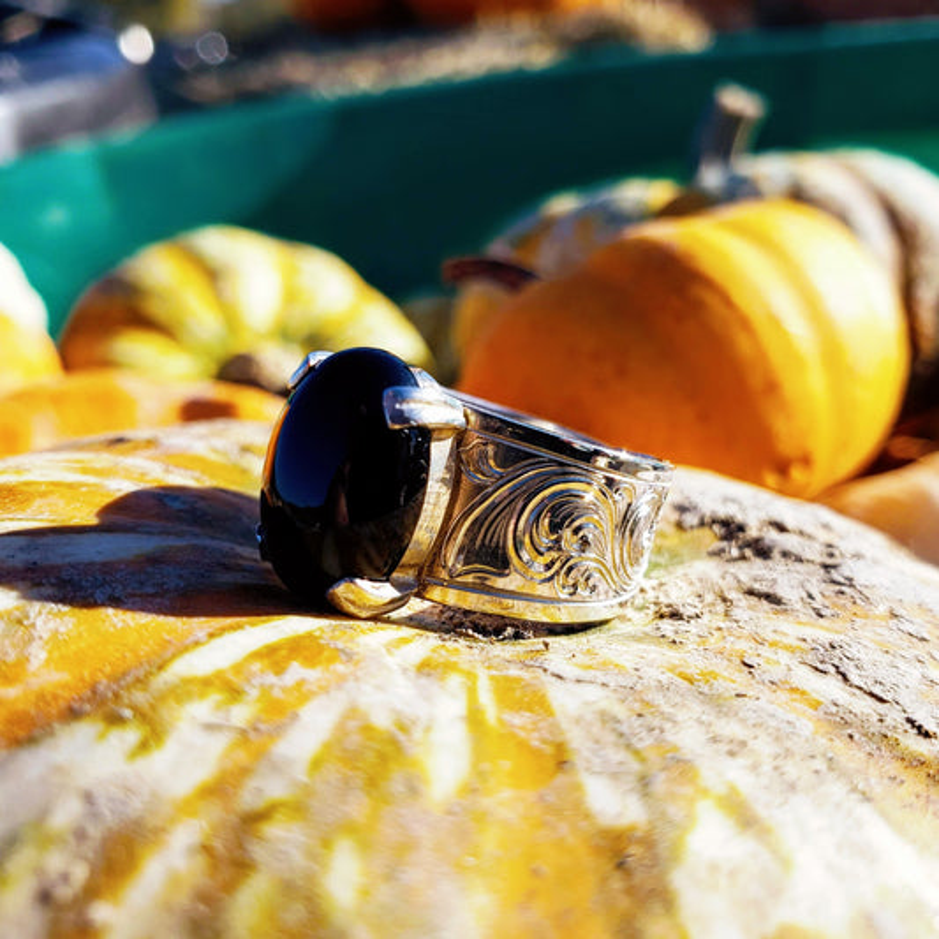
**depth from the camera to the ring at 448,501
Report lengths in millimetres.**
115

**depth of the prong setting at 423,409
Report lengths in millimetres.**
109

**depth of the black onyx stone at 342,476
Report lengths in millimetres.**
108

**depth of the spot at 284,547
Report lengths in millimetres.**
112

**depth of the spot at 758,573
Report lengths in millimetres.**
128

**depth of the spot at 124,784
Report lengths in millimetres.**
93

